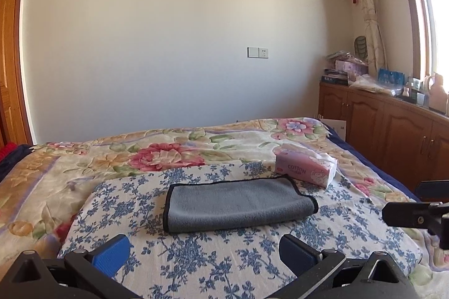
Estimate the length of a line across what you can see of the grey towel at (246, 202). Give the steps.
True span ≈ 28.8 cm
Opposite edges: (164, 209), (313, 197)
Apparent span = √((313 - 164)² + (209 - 197)²) = 149 px
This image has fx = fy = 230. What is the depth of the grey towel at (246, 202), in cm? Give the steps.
Distance = focal length · true span / apparent span = 230 · 28.8 / 149 = 44.5 cm
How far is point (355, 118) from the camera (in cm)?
135.3
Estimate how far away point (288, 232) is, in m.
0.388
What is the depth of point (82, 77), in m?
1.448
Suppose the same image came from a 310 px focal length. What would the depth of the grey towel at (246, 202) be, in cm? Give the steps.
Distance = focal length · true span / apparent span = 310 · 28.8 / 149 = 59.9 cm
